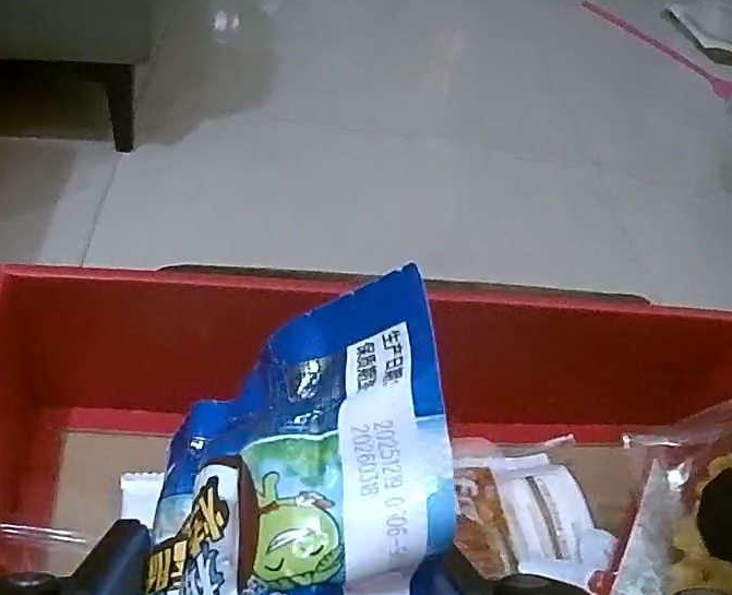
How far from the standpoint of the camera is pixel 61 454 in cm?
26.8

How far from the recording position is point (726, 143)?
45.67 inches

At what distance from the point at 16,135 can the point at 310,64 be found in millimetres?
414

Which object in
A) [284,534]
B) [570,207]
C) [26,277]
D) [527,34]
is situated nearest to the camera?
[284,534]

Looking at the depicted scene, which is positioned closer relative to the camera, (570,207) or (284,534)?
(284,534)

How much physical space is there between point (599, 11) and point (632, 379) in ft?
4.37

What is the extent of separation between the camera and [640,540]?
0.763 ft

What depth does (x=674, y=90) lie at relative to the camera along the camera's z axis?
126.0 cm

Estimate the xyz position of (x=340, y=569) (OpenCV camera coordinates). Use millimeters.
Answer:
(-3, 39, 114)

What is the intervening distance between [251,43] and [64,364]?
91.4cm

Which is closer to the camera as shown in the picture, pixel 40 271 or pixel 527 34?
pixel 40 271

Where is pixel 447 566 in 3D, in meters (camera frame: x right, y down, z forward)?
(0.012, 0.039, 0.113)

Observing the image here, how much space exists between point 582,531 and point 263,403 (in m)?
0.17

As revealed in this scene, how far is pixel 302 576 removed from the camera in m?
0.12

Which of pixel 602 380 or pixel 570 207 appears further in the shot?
pixel 570 207

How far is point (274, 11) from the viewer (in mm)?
1186

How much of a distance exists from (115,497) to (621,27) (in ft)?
4.60

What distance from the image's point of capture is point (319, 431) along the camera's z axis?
125 millimetres

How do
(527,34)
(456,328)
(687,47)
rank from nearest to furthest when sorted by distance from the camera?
(456,328)
(527,34)
(687,47)

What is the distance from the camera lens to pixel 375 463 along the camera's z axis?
4.67 inches

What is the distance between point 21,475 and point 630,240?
2.649 feet

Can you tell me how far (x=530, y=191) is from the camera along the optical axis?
0.95 meters

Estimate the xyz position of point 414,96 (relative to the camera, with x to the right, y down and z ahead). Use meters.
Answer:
(0.067, -0.267, 1.060)
